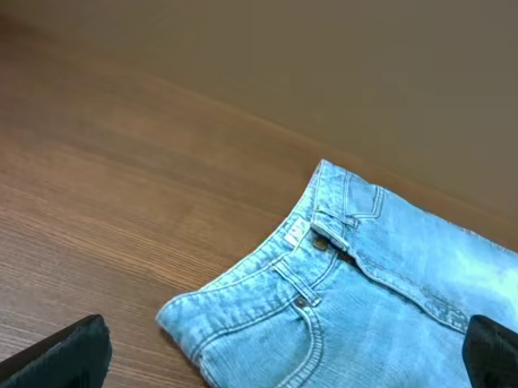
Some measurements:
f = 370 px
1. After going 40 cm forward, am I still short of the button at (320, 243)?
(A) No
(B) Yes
A
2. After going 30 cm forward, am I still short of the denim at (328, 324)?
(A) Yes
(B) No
B
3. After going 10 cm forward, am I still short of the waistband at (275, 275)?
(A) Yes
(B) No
A
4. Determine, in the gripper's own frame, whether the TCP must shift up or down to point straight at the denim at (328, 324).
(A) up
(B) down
B
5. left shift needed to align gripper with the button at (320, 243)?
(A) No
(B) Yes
A
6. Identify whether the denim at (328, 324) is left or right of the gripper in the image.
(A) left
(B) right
B
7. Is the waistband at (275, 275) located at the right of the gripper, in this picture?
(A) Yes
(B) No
B
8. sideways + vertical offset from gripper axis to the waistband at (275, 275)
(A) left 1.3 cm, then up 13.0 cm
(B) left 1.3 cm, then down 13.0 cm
B
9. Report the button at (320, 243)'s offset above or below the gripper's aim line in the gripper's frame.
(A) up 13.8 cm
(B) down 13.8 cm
B
